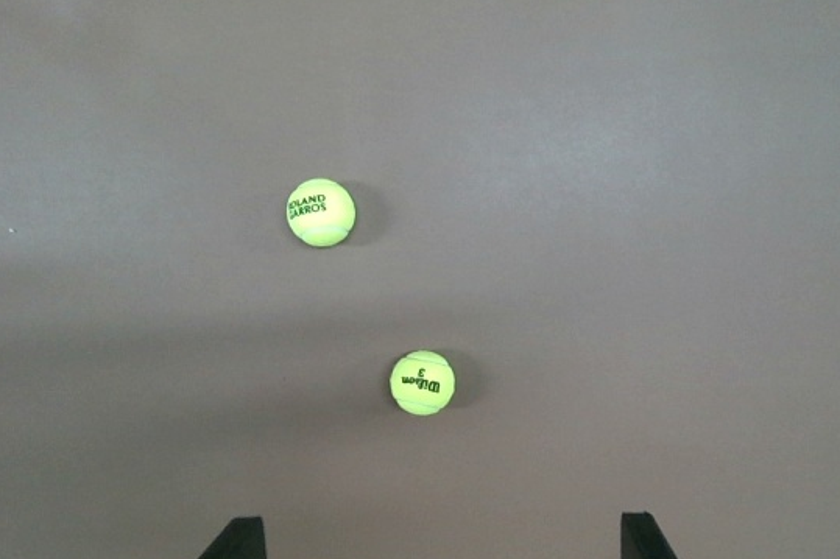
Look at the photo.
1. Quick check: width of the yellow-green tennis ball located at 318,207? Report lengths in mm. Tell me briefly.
Looks like 66 mm.
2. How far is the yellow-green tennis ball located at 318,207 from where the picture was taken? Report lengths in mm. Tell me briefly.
The depth is 591 mm.
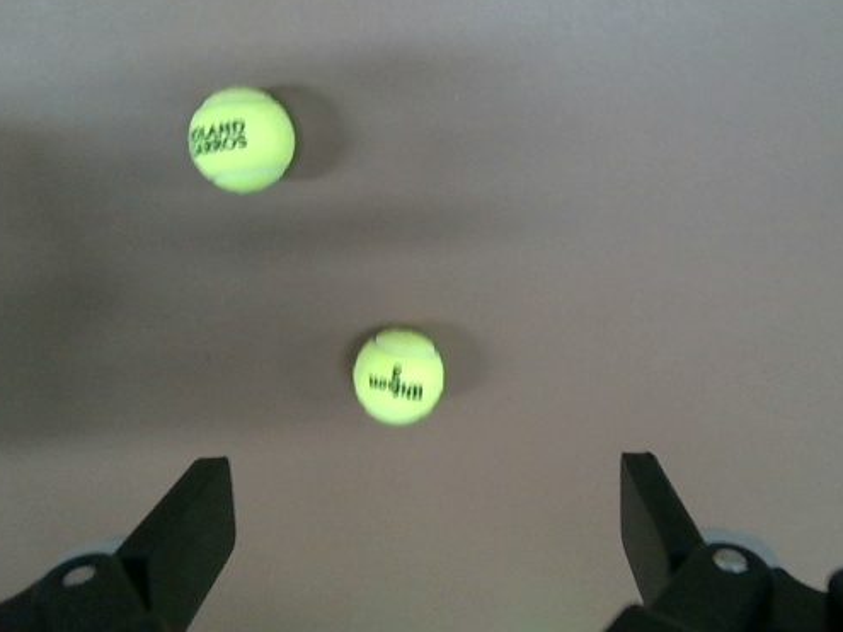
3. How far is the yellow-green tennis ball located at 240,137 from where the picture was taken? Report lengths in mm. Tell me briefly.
The depth is 417 mm.
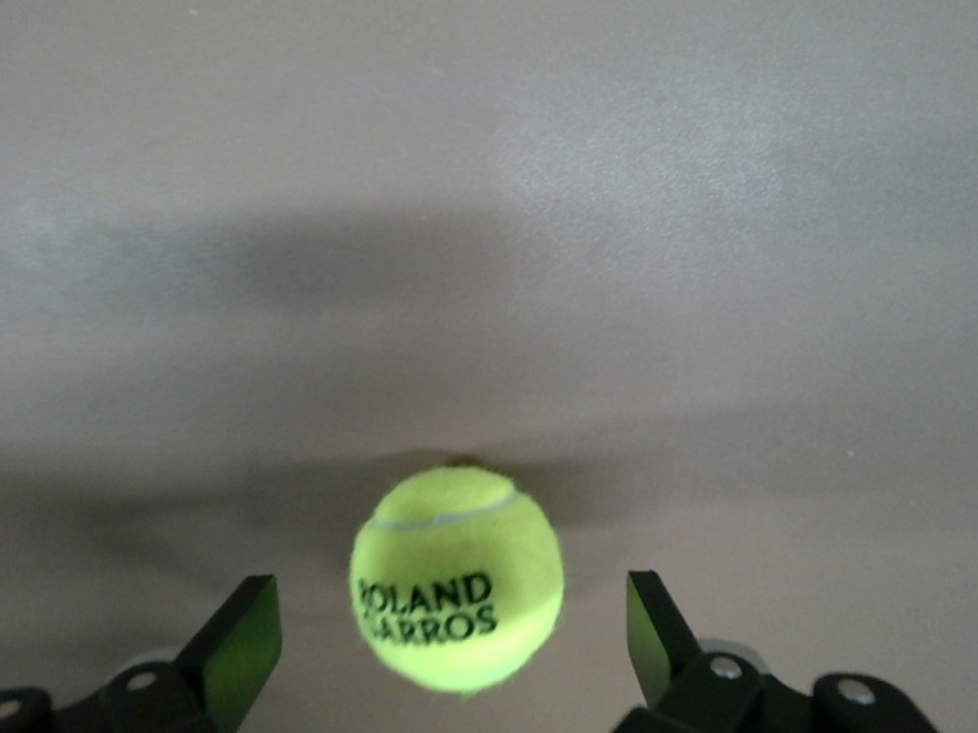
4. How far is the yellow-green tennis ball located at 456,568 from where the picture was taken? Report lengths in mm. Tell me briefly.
The depth is 163 mm.
